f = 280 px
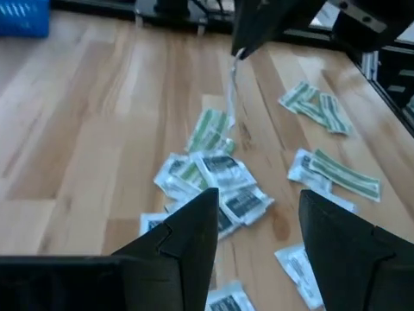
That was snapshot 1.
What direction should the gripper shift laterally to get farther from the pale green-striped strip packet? left
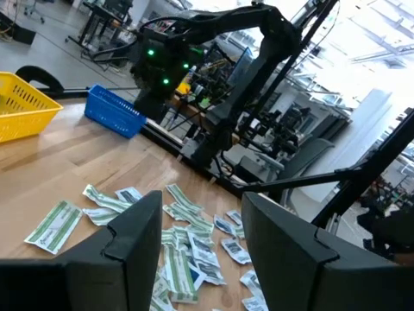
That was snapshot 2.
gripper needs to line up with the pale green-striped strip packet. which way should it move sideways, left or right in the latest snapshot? left
